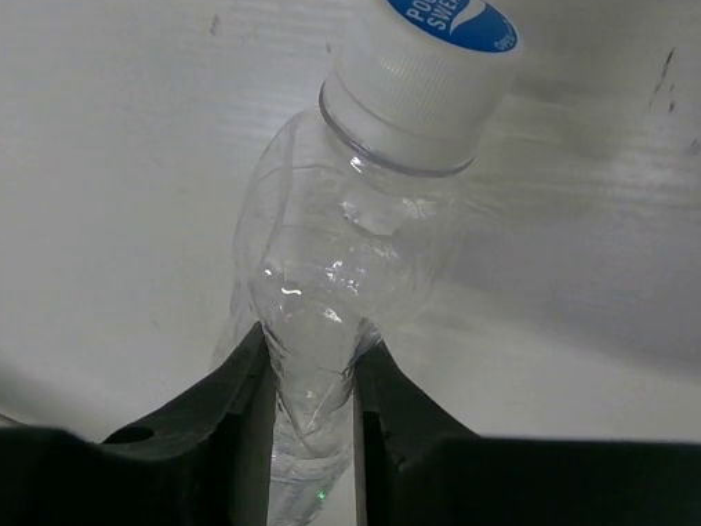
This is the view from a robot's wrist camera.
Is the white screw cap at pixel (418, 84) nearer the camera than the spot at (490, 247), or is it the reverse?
the white screw cap at pixel (418, 84)
